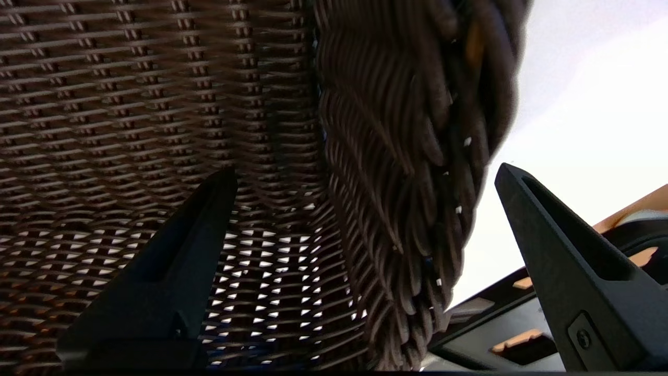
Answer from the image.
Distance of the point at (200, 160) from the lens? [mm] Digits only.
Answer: 169
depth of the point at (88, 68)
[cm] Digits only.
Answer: 14.5
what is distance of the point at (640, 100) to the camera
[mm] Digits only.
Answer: 170
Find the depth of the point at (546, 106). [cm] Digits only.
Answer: 17.2
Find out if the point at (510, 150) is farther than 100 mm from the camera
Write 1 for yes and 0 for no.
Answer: 1
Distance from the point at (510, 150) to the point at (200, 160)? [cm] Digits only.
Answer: 16.6
